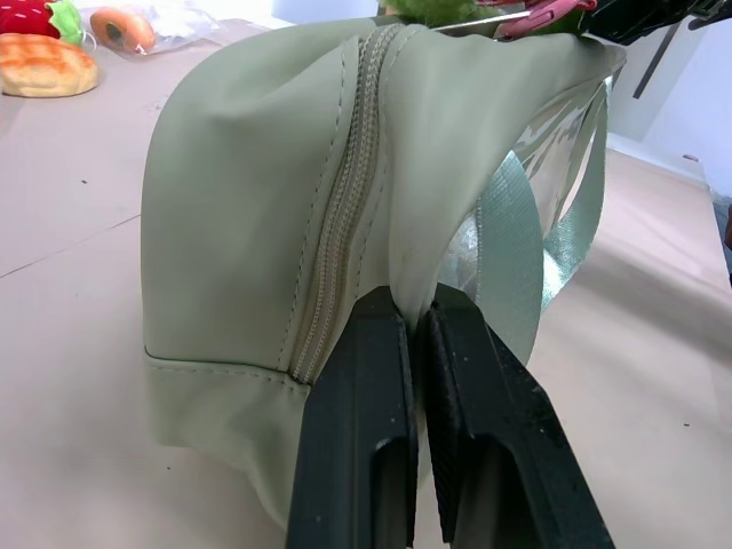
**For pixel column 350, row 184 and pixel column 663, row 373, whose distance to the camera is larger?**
In terms of distance to the camera, between pixel column 350, row 184 and pixel column 663, row 373 the larger belongs to pixel column 663, row 373.

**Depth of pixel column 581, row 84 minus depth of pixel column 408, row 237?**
The depth of pixel column 581, row 84 exceeds that of pixel column 408, row 237 by 52mm.

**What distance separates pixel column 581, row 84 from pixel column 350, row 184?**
Straight-line distance, pixel column 581, row 84 to pixel column 350, row 184: 86mm.

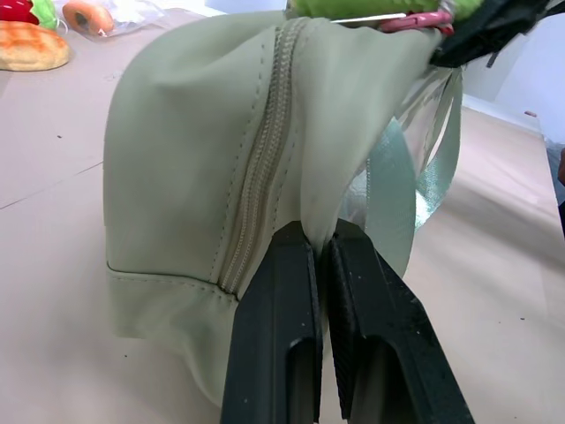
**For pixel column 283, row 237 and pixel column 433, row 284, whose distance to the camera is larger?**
In terms of distance to the camera, between pixel column 283, row 237 and pixel column 433, row 284 the larger belongs to pixel column 433, row 284.

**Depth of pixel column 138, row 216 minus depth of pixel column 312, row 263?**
The depth of pixel column 138, row 216 exceeds that of pixel column 312, row 263 by 41mm.

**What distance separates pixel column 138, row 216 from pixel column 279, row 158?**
Straight-line distance, pixel column 138, row 216 to pixel column 279, row 158: 51mm.

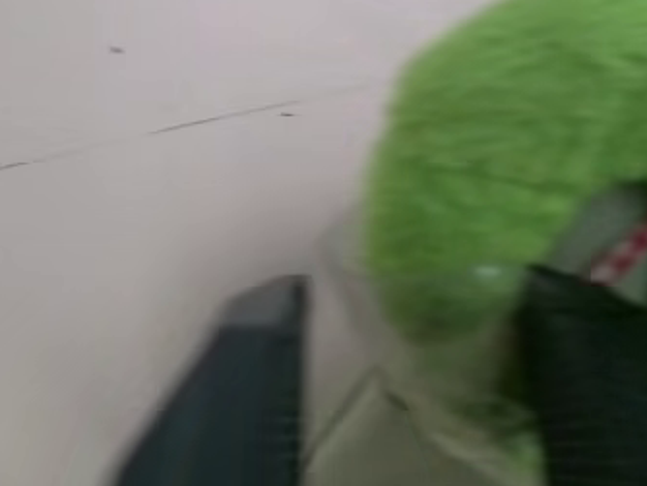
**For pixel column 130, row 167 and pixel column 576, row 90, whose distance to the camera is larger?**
In terms of distance to the camera, between pixel column 130, row 167 and pixel column 576, row 90 the larger belongs to pixel column 130, row 167.

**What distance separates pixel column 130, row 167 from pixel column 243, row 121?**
Straight-line distance, pixel column 130, row 167 to pixel column 243, row 121: 64mm.

